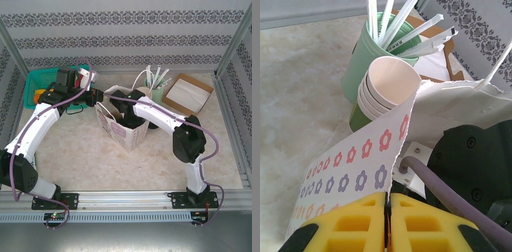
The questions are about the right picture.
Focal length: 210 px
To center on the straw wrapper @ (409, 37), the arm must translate right.
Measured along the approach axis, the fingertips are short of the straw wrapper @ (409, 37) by 33.4 cm.
